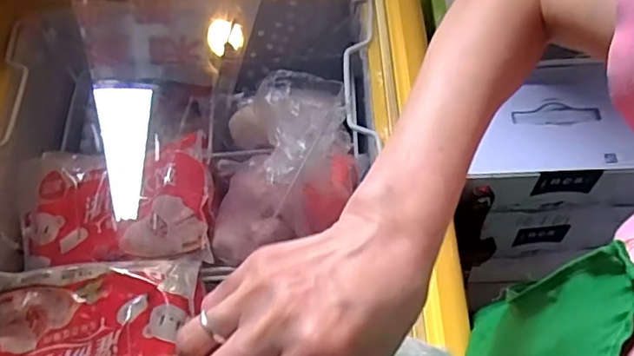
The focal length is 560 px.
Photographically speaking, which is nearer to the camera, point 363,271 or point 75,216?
point 363,271

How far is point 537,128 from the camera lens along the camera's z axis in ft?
2.332

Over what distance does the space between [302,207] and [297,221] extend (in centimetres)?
2.5

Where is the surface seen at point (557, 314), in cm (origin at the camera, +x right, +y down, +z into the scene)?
(12.4, 7.1, 28.9)

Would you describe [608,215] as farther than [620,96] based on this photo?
Yes

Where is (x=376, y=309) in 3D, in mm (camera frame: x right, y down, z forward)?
(27, 59, 251)

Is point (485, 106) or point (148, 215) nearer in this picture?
point (485, 106)

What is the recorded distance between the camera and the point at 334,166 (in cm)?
73.4

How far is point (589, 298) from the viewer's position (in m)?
0.258

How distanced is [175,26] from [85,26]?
0.202 metres

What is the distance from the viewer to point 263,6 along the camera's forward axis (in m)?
0.945

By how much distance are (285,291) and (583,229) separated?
2.290ft

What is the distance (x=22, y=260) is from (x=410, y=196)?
24.34 inches

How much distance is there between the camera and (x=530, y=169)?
26.53 inches

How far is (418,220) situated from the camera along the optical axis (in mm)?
279

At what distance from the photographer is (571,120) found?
716 millimetres

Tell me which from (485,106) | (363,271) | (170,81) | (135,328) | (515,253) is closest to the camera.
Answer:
(363,271)

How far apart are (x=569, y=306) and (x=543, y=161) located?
0.436 metres

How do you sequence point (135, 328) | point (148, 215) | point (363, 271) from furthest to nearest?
1. point (148, 215)
2. point (135, 328)
3. point (363, 271)

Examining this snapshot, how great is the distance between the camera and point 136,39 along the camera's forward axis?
1265 millimetres

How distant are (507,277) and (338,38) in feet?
1.544

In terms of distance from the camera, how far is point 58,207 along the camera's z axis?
0.722 m

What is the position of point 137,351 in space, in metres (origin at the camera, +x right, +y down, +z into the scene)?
(-0.196, 0.190, 0.614)
